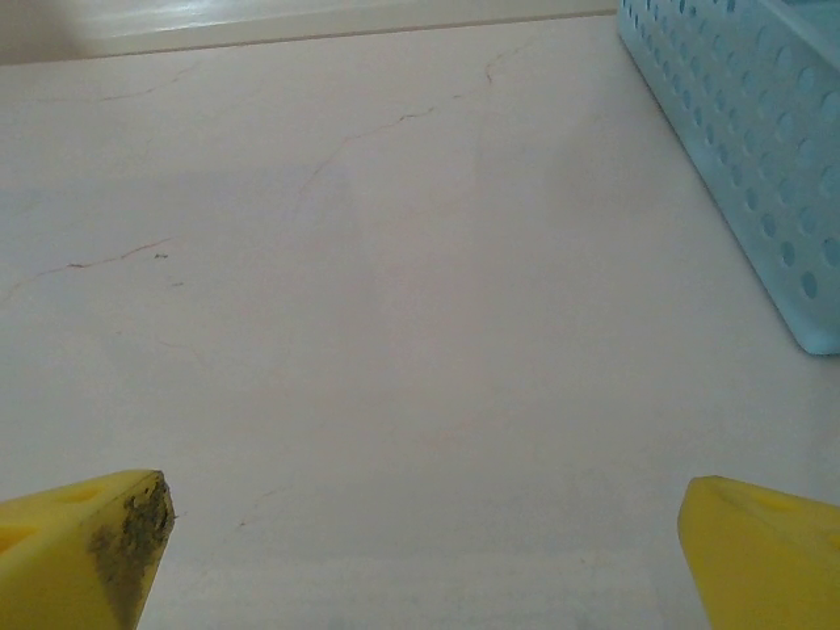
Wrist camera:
Is the faint reddish crack at (x=74, y=265) less than 560mm away from the gripper tips or not?

yes

